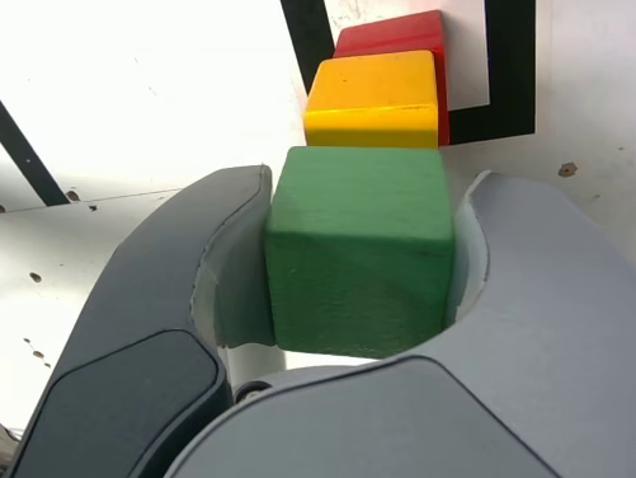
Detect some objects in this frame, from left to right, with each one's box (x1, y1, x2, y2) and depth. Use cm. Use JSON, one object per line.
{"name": "yellow block", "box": [305, 51, 438, 149], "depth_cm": 14.0}
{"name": "red block", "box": [334, 10, 449, 145], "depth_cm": 18.7}

